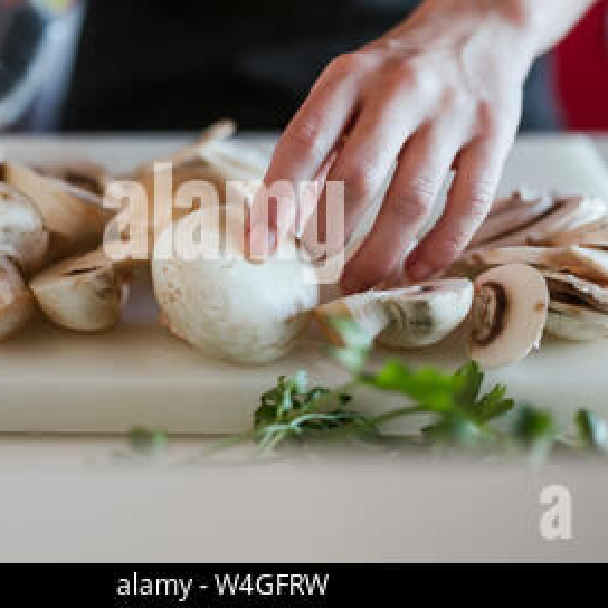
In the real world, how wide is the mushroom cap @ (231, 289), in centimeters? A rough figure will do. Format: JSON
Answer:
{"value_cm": 7}
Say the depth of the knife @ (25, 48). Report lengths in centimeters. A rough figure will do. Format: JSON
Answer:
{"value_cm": 96}
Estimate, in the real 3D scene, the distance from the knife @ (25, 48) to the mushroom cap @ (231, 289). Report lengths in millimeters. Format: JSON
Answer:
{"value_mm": 296}
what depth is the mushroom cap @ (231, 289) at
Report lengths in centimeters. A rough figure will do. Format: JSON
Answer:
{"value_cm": 72}
